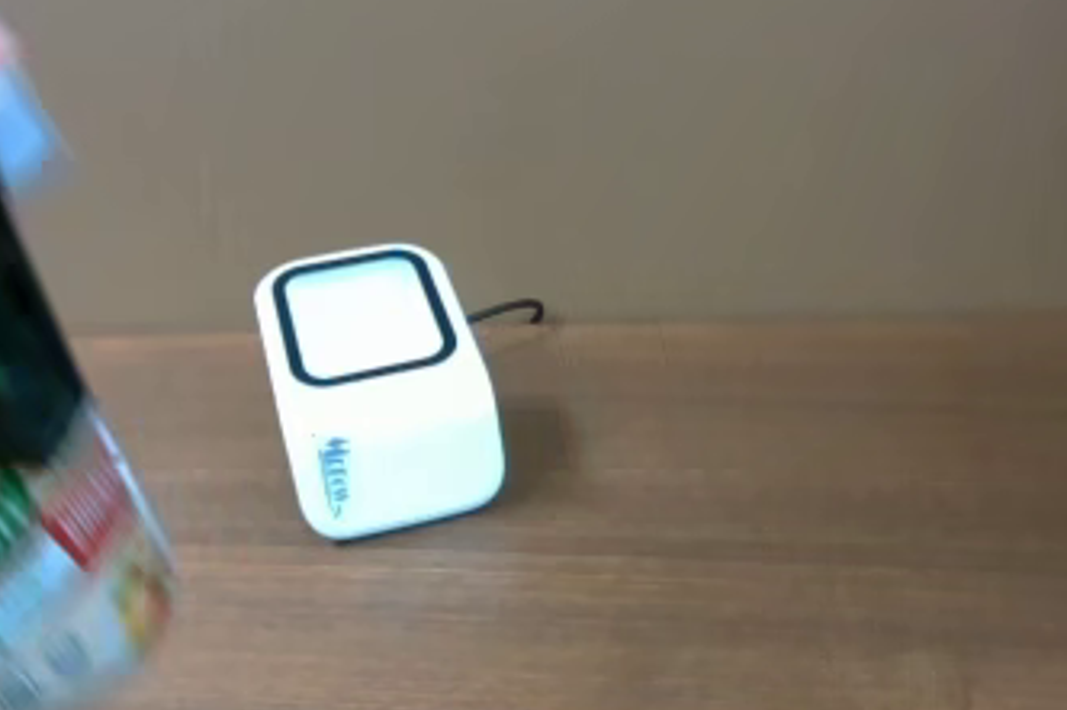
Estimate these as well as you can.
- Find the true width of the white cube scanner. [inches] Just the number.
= 3.4
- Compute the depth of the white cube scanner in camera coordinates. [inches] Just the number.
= 17.0
